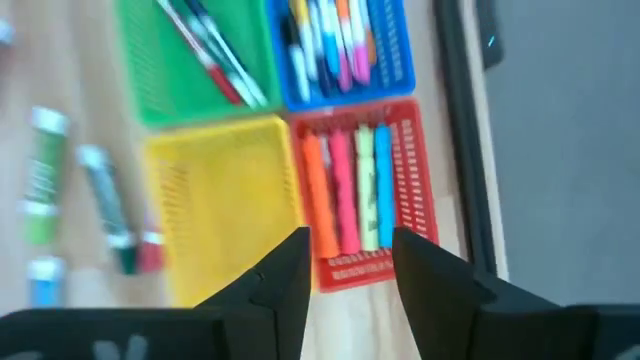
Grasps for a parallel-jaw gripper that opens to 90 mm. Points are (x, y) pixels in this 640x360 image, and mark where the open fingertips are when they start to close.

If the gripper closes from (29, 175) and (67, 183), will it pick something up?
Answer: Yes

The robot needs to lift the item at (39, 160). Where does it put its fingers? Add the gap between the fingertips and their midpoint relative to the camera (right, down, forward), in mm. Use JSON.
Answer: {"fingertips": [[28, 173], [69, 180]], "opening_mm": 34, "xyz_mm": [-244, -4, 289]}

